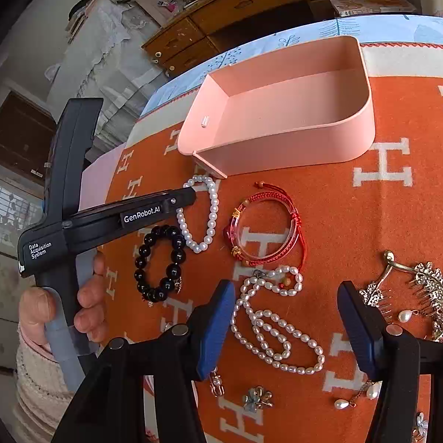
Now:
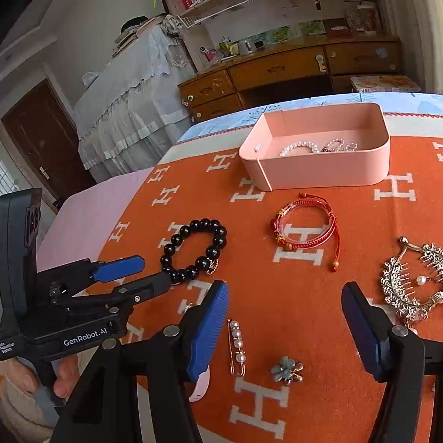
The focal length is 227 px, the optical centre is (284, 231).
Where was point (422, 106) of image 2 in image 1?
[420, 32]
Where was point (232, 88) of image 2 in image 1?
[200, 33]
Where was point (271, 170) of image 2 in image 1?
[215, 160]
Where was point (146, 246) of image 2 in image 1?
[124, 254]
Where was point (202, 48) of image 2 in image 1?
[160, 2]
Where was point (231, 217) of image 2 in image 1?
[188, 219]
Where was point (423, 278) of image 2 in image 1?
[408, 313]
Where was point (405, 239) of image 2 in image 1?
[390, 255]
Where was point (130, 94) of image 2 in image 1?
[95, 71]
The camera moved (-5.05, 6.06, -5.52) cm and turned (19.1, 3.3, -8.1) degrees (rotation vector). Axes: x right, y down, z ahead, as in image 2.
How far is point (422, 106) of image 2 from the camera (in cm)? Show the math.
Same point in image 1: (420, 32)
Lens distortion: too large to triangulate
Depth by eye ≈ 31.5 cm
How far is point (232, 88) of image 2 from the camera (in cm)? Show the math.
Same point in image 1: (200, 33)
Lens distortion: too large to triangulate
Depth by eye ≈ 100.0 cm
